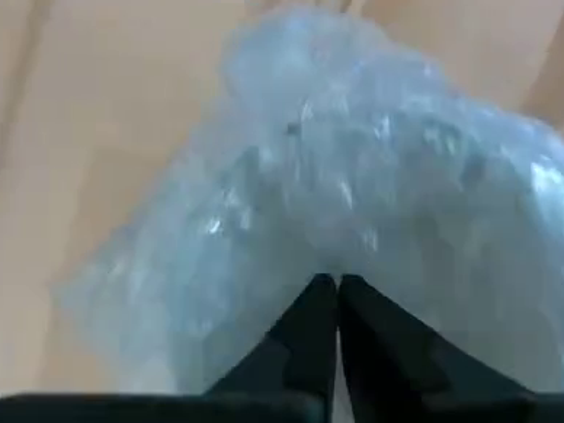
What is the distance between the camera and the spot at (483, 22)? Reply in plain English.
Roughly 15.9 centimetres.
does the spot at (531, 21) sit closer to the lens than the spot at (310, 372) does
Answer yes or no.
no
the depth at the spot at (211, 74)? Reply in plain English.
Estimated at 17.2 centimetres.
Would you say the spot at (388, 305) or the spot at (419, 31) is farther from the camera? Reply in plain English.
Looks like the spot at (419, 31).
